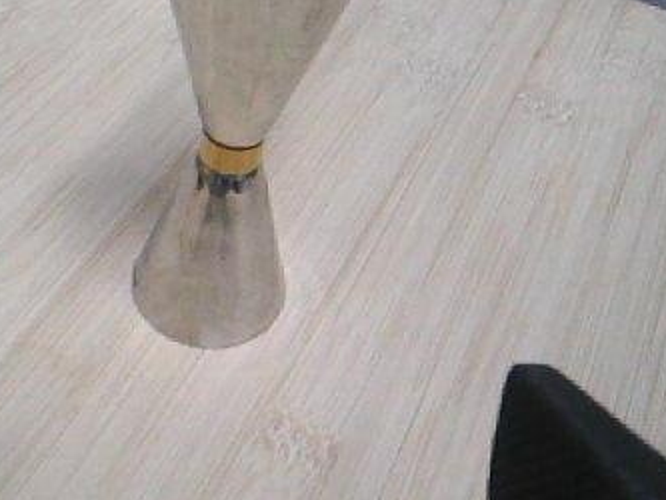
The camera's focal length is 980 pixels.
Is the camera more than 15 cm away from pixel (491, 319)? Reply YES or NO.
YES
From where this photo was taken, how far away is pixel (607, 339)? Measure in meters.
roughly 0.277 m
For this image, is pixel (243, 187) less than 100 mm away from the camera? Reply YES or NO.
NO
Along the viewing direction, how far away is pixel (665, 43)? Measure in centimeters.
roughly 37.6 cm
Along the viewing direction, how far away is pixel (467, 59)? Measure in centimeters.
roughly 35.0 cm
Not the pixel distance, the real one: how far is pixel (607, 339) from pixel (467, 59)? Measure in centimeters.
roughly 11.9 cm
